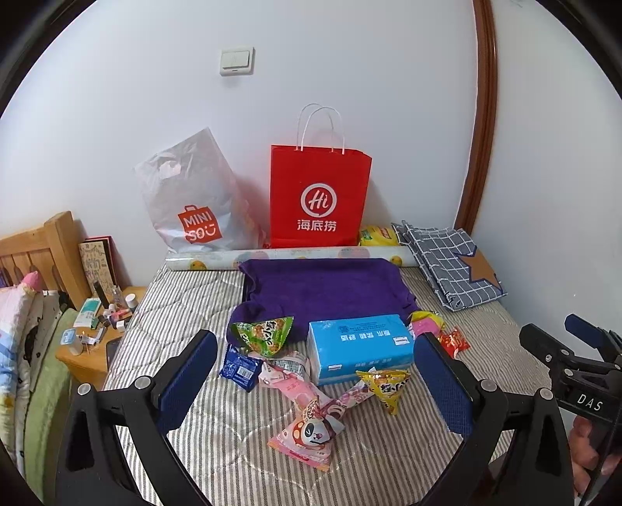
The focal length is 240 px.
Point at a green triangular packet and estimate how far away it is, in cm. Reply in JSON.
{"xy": [262, 335], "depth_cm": 31.8}
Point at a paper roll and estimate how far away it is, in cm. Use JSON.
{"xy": [288, 259], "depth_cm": 53.9}
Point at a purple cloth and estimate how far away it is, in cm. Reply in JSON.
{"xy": [327, 290], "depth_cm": 50.8}
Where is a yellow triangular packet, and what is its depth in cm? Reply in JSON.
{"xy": [385, 385], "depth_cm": 27.1}
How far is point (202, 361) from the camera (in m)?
0.088
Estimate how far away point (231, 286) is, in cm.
49.7
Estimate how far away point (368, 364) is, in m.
0.308
